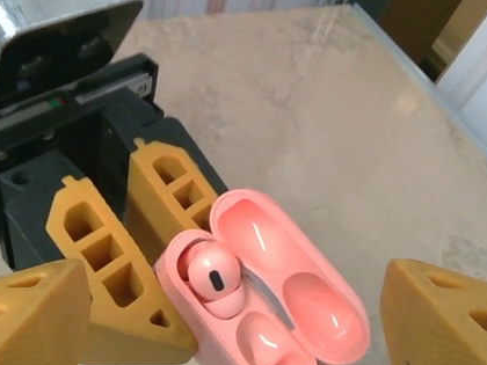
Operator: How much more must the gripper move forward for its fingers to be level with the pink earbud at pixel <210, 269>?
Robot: I'd say 0.029 metres.
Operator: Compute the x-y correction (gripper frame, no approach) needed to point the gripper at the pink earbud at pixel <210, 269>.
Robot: Move 0.009 metres to the left and 0.023 metres down.
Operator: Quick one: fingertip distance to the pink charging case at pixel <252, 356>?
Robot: My estimate: 0.049 metres.
